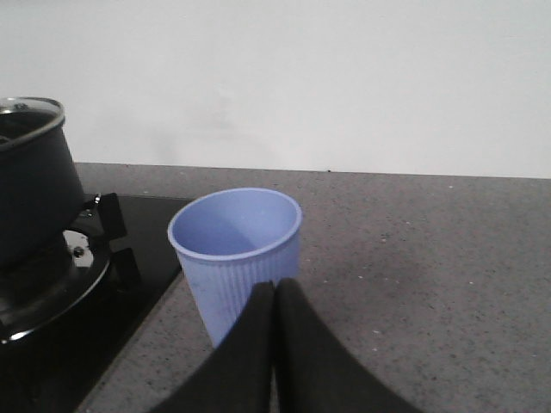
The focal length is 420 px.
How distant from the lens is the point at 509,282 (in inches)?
13.43

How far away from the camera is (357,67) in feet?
1.612

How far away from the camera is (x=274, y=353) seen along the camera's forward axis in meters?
0.090

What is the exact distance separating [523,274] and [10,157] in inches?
15.67

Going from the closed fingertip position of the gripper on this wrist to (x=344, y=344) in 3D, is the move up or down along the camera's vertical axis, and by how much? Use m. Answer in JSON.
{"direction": "down", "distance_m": 0.073}

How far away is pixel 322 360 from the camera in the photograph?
7.5 cm

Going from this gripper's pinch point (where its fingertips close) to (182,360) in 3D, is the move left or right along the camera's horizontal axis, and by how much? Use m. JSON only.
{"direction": "left", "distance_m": 0.070}

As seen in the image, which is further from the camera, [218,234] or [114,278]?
[114,278]

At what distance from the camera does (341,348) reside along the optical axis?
79mm

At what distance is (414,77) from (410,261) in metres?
0.223

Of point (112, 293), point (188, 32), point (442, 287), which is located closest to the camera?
point (442, 287)

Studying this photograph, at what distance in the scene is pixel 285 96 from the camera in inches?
20.70

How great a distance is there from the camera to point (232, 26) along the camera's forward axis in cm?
50.4

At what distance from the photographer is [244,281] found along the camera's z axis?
0.237m

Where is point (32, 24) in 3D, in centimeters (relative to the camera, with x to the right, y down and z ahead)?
(-32.4, -22.8, 55.9)

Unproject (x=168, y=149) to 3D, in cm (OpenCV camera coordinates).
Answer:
(-15.8, -6.9, 60.2)

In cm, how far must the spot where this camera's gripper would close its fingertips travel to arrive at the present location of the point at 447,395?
19.7

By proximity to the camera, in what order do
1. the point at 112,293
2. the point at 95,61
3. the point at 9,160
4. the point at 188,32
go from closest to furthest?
the point at 9,160 → the point at 112,293 → the point at 188,32 → the point at 95,61

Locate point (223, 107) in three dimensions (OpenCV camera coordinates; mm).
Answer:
(-72, -118, 551)

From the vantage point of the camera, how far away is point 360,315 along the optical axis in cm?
32.4

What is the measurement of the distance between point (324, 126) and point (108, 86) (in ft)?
0.980

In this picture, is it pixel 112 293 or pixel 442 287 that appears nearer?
pixel 442 287

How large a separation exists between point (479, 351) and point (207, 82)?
42.3 cm

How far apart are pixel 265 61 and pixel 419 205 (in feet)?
0.815

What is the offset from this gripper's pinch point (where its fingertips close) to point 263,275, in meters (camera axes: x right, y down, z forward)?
(-0.009, 0.013, 0.123)

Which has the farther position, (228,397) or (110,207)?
(110,207)

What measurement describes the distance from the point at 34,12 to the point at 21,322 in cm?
41.9
